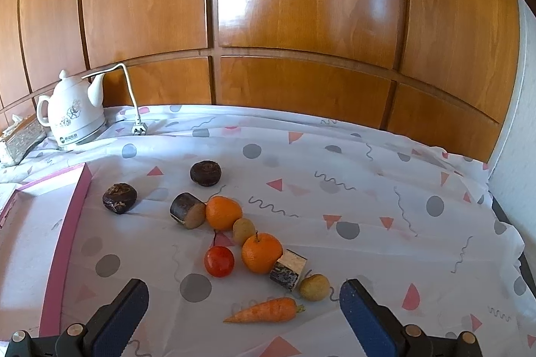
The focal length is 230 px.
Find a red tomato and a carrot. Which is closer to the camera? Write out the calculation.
Red tomato: pixel (219, 261), depth ≈ 21.1 cm
Carrot: pixel (263, 311), depth ≈ 18.1 cm
Comparison: 18.1 < 21.1
Closer to the camera: carrot
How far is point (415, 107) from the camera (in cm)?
37.0
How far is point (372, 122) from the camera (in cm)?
43.2
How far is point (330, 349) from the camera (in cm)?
16.3
